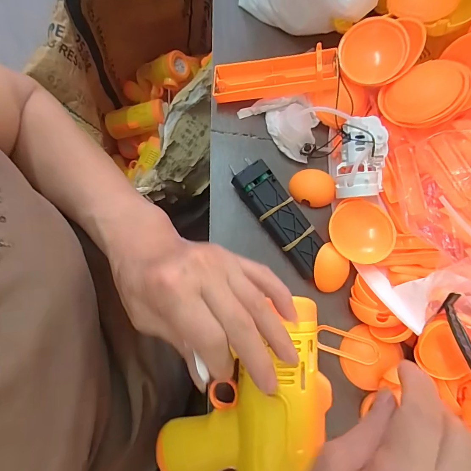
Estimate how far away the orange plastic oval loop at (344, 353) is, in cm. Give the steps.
Edges: (317, 331), (379, 352)
Actual size ≈ 5.5 cm
Size in the image = √((379 − 317)² + (352 − 331)²) = 65 px
Focal length ≈ 310 px
Distance from the camera = focal length × actual size / size in the image = 310 × 5.5 / 65 = 26.2 cm
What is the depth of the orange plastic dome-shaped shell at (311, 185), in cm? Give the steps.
Edges: (288, 188), (335, 188)
Actual size ≈ 4.3 cm
Size in the image = 335 − 288 = 47 px
Distance from the camera = focal length × actual size / size in the image = 310 × 4.3 / 47 = 28.4 cm
